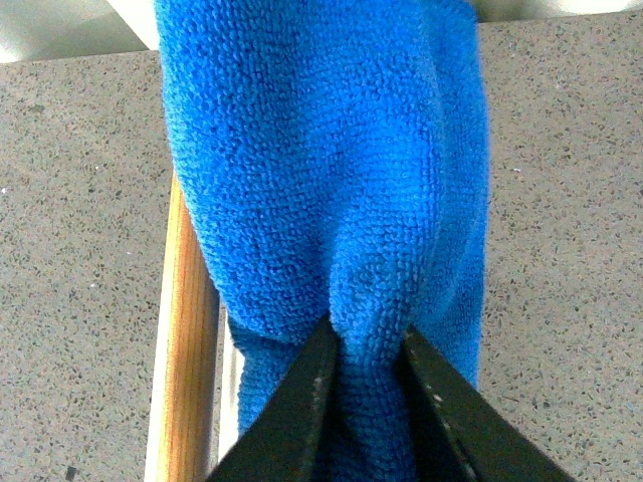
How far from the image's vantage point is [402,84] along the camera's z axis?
94 millimetres

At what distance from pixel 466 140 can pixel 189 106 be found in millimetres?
80

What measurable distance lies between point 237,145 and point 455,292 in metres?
0.07

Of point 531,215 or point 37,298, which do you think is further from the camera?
point 37,298

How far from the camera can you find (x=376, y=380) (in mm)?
78

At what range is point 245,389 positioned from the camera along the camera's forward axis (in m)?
0.10

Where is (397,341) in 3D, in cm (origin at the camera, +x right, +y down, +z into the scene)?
(1.5, 1.9, 8.1)

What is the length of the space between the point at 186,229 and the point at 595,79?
0.893ft

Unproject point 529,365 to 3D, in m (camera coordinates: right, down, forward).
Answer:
(0.114, 0.064, 0.217)

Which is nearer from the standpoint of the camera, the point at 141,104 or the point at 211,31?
the point at 211,31

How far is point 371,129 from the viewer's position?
0.307 ft

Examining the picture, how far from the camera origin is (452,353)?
0.371 feet

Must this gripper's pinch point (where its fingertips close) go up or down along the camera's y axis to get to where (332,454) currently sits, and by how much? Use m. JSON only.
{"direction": "down", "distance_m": 0.019}

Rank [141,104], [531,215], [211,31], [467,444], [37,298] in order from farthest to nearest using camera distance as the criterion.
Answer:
1. [141,104]
2. [37,298]
3. [531,215]
4. [211,31]
5. [467,444]

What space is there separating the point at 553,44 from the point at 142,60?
286 mm

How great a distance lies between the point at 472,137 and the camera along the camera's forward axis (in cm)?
12.3

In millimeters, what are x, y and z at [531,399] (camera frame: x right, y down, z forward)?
(113, 82, 213)

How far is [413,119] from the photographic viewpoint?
91 mm

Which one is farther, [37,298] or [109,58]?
[109,58]

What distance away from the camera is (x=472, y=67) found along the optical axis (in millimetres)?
133

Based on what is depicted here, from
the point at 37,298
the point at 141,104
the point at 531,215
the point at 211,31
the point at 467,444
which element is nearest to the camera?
the point at 467,444

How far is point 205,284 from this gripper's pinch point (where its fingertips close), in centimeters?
4.0

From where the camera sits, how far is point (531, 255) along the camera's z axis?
0.753ft

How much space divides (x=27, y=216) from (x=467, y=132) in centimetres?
29.5

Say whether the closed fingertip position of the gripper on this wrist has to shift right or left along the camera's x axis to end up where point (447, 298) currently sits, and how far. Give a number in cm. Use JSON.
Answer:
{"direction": "right", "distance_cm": 2.6}

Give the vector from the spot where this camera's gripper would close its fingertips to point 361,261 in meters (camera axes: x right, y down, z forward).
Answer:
(-0.001, -0.018, -0.018)
